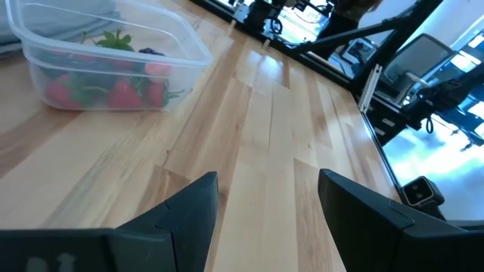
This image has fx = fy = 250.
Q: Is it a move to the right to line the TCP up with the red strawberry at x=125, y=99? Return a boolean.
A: false
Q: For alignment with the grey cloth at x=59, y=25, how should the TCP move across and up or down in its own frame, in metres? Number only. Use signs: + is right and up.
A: (-0.219, 0.082)
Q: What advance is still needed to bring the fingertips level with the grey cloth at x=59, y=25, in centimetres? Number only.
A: 20.3
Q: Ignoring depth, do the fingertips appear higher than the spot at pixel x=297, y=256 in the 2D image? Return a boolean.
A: true
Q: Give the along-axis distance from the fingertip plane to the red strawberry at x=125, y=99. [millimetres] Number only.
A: 160
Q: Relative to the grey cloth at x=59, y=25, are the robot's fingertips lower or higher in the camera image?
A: lower
